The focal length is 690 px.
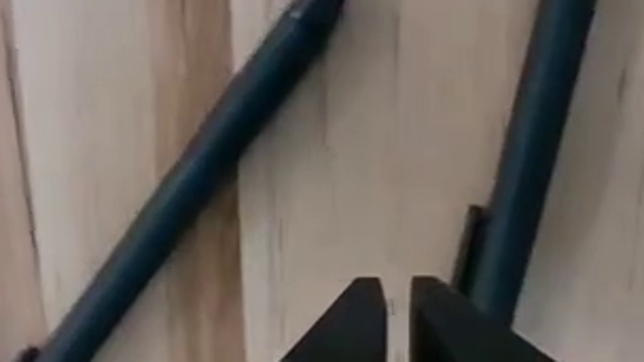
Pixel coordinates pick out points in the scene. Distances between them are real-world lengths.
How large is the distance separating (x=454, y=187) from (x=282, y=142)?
3.4cm

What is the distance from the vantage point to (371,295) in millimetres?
96

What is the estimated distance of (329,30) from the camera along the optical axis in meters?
0.127

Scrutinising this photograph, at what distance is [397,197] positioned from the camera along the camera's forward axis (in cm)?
13.4

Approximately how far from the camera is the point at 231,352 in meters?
0.145

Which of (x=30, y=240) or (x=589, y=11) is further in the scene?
(x=30, y=240)

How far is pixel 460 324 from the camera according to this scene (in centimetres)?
8.4

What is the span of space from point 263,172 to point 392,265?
0.032 m

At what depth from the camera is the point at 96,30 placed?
136mm

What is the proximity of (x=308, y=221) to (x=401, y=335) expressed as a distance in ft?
0.142

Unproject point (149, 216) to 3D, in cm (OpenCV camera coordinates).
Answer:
(-3.4, 0.7, 13.7)

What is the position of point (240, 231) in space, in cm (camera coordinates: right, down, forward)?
(-1.6, 1.0, 14.0)

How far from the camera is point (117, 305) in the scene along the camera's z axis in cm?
14.2

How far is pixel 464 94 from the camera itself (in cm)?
12.9

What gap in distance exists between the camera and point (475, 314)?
8.8cm

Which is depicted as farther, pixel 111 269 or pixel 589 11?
pixel 111 269

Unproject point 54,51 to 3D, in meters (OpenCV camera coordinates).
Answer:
(-0.053, -0.025, 0.137)

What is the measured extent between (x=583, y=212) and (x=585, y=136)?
0.049ft

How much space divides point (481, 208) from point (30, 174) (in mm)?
92

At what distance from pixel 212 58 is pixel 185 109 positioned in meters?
0.011
